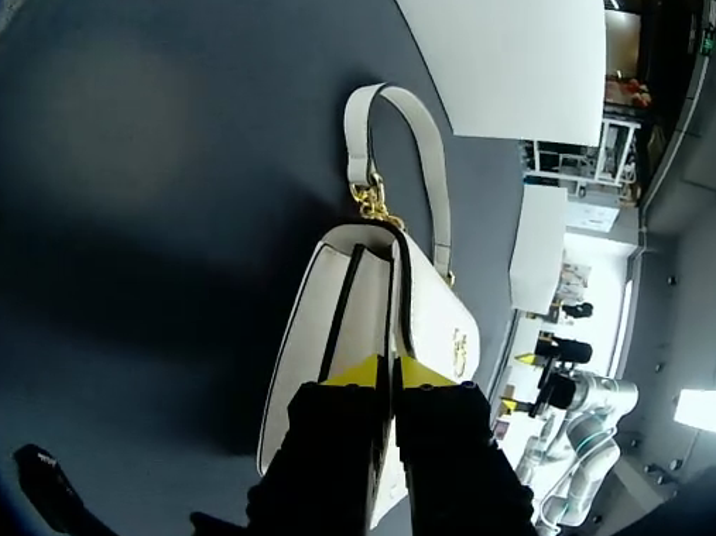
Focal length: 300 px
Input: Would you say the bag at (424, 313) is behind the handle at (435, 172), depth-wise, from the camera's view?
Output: no
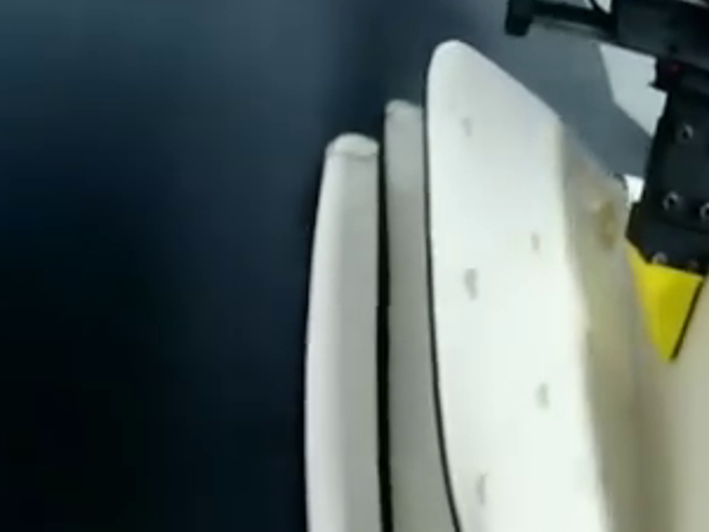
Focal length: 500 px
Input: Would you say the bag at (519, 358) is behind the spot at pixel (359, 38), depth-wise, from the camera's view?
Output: no
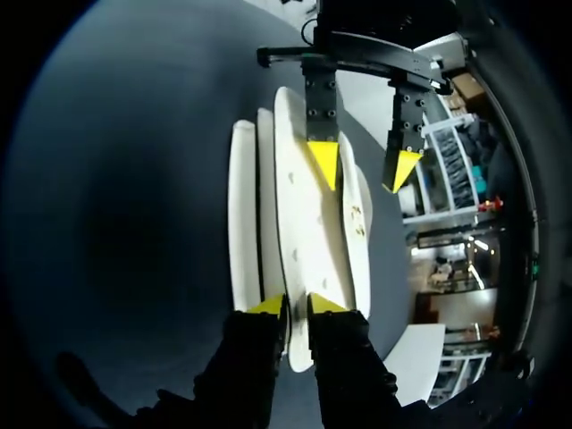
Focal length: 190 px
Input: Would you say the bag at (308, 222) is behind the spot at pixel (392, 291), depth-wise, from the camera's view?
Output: no
